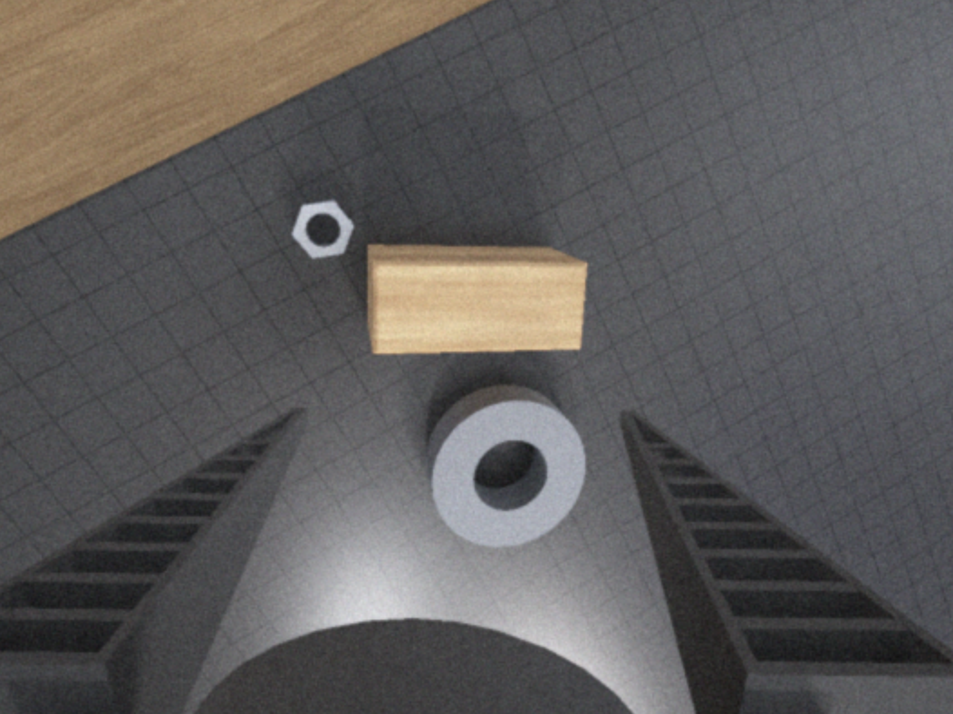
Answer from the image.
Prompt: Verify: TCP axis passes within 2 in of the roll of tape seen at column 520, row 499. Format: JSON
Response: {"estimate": false}

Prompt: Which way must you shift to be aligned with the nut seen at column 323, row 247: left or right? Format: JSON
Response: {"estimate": "left"}

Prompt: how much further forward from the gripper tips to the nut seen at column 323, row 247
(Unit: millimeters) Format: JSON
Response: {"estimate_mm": 72}

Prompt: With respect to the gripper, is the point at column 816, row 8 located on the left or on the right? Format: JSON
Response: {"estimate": "right"}

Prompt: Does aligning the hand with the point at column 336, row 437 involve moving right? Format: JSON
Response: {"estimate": false}

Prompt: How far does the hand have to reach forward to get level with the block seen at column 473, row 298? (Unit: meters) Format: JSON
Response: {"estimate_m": 0.050}

